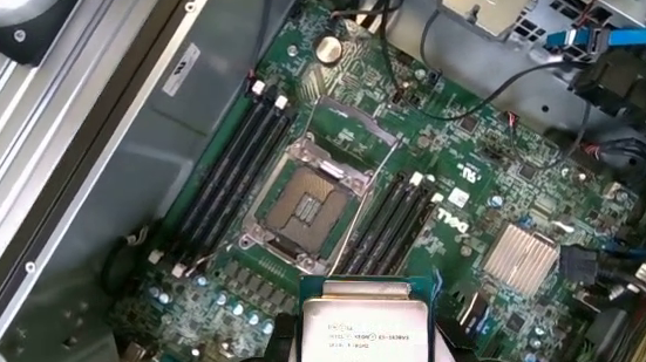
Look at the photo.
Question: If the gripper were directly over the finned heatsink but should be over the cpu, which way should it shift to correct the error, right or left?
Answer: left

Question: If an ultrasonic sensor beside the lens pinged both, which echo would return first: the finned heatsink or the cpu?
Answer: the cpu

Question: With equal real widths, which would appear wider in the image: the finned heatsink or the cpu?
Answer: the cpu

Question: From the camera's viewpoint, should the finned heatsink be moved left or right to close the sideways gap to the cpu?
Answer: left

